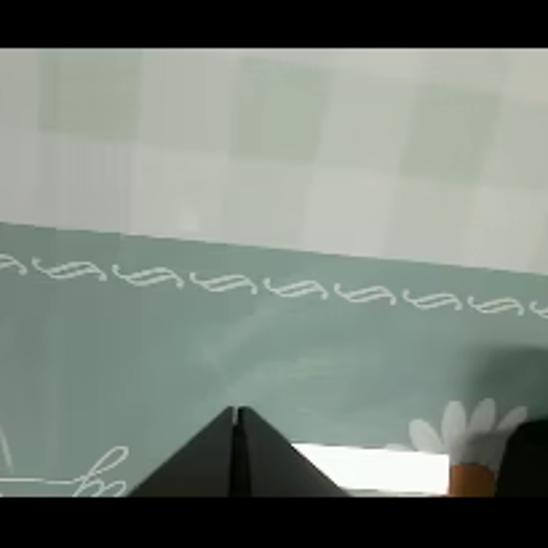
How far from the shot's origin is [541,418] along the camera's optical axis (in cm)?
36.3

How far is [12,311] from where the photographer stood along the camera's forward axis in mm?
283

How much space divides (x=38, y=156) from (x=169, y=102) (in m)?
0.062

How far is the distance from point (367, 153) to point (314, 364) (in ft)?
0.366

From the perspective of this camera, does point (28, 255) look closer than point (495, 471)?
Yes

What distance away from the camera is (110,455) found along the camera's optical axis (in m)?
0.320

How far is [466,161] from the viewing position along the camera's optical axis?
0.999 ft

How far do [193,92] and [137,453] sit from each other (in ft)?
0.616

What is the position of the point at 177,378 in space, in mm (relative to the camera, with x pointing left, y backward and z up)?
(50, -313, -54)

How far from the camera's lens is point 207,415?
32.3cm

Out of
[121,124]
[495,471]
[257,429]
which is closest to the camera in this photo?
[257,429]

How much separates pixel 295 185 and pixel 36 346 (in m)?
0.148

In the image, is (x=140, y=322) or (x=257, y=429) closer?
(x=257, y=429)

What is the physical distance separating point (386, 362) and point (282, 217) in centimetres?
10.1

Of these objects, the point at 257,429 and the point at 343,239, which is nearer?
the point at 257,429

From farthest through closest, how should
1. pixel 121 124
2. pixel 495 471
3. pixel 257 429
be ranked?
pixel 495 471
pixel 121 124
pixel 257 429

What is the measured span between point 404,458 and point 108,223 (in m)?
0.215

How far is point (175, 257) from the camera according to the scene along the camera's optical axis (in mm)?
291

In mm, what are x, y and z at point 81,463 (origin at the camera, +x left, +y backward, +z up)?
(103, -318, -102)

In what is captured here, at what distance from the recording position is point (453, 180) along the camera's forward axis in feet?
1.006

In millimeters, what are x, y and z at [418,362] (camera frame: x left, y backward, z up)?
(-78, -337, -48)

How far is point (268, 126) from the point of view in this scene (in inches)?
11.04

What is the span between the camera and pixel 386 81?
285mm
